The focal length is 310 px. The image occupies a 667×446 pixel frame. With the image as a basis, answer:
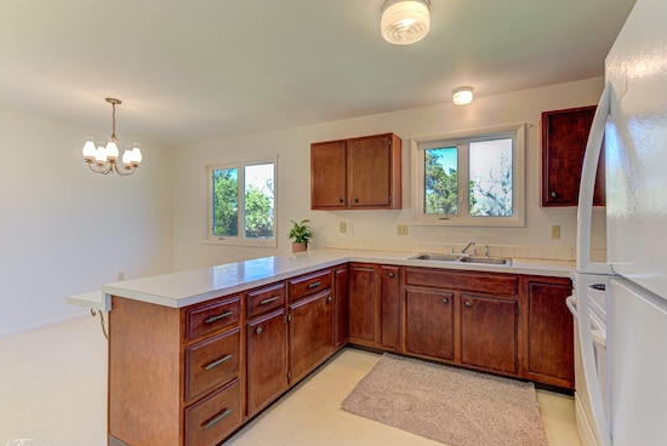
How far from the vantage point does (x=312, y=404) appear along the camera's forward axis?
2121 mm

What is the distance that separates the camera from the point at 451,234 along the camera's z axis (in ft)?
9.79

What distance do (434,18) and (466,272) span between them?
68.0 inches

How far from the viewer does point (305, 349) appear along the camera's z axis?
233 cm

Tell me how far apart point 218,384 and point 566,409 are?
2159 mm

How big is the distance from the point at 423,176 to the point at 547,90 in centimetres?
127

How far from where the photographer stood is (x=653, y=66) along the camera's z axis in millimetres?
512

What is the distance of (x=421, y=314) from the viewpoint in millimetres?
2558

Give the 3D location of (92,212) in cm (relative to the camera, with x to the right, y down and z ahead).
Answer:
(-298, -14, 413)

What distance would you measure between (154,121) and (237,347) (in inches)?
124

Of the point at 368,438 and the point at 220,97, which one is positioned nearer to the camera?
the point at 368,438

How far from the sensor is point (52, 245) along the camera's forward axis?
3.79 meters

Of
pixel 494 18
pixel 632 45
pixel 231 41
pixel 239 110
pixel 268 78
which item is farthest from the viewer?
pixel 239 110

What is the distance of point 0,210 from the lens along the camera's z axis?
3.43 m

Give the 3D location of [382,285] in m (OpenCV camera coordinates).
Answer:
(0.44, 0.54, 2.73)

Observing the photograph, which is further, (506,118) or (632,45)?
(506,118)

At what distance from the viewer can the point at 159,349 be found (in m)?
1.55

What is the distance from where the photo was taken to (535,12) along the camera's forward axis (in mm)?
1609

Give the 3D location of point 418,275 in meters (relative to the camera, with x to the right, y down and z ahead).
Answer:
(0.71, 0.43, 2.56)

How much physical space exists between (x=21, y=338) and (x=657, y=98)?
4843mm

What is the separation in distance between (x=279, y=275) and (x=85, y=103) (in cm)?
276

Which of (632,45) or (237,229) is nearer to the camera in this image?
(632,45)

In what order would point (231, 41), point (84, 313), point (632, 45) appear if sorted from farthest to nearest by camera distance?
point (84, 313)
point (231, 41)
point (632, 45)
